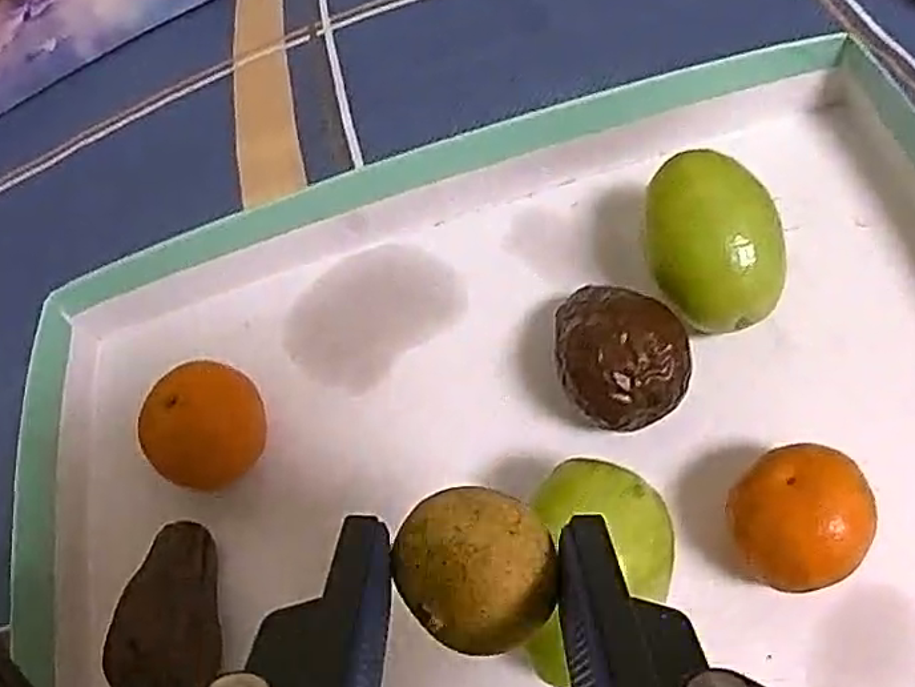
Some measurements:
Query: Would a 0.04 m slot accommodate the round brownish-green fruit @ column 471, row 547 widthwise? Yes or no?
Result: Yes.
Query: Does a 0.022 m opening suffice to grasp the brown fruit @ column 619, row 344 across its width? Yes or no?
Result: No.
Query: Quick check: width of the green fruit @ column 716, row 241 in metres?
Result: 0.036 m.
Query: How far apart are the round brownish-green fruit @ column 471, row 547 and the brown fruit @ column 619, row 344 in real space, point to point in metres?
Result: 0.095 m.
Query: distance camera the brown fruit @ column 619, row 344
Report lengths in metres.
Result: 0.194 m.
